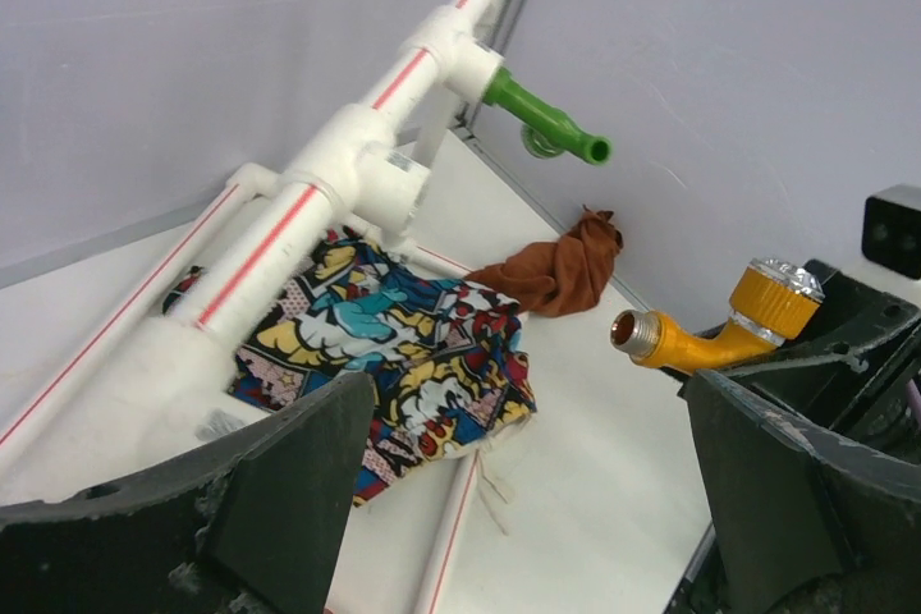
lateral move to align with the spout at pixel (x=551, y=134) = right 1.5 centimeters
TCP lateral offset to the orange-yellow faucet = right 12.2 centimeters
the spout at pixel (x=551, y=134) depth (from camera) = 38.8 centimeters
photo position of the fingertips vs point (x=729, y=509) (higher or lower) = higher
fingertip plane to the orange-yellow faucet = 9.8 centimeters
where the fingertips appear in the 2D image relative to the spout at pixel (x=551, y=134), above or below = below
